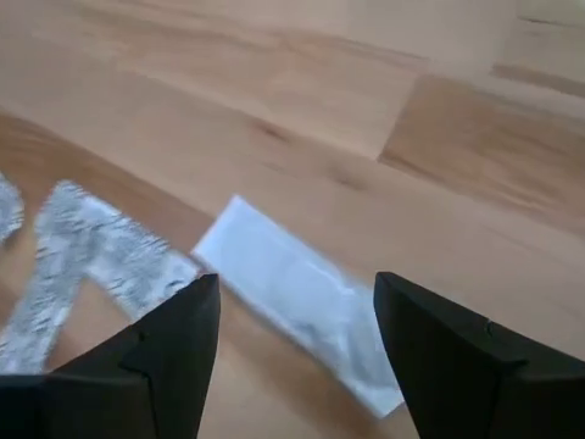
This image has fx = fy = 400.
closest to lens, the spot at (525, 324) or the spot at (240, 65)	spot at (525, 324)
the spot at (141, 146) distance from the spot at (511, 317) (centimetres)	15.4
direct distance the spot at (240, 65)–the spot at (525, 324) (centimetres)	14.3
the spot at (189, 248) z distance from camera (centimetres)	15.2
